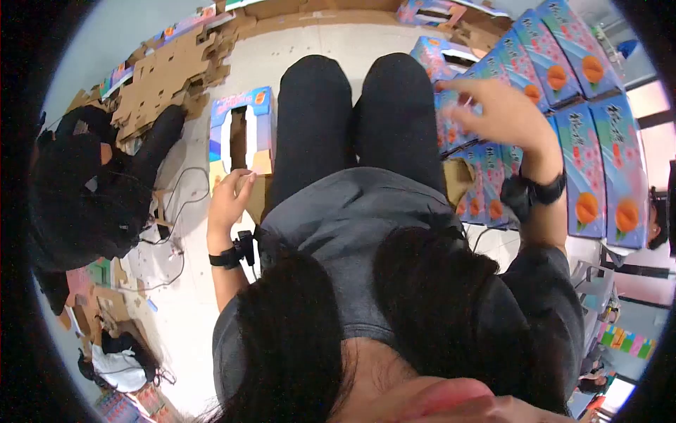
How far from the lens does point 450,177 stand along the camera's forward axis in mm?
477

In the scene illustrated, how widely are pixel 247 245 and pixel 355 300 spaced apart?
29.6cm

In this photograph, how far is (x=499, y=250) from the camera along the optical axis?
1.031 meters

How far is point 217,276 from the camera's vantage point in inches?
12.65

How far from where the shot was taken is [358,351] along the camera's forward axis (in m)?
0.158

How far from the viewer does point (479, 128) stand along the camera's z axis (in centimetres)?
19.0

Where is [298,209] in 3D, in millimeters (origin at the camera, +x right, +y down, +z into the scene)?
(-99, 1, 366)

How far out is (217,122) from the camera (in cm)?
64.6

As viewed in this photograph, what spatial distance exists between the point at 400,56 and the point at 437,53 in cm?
49.8

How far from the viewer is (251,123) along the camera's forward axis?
0.667 m

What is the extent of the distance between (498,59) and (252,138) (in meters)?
0.814

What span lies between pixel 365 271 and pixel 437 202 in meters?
0.247

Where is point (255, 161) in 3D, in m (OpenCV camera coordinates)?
(-0.339, -0.160, 0.664)

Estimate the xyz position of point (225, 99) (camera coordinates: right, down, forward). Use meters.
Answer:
(-0.507, -0.428, 0.652)

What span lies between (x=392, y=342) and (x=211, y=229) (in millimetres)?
346

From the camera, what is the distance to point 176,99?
64.4 centimetres

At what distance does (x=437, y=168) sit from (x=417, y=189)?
58 millimetres

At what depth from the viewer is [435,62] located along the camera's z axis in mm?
646
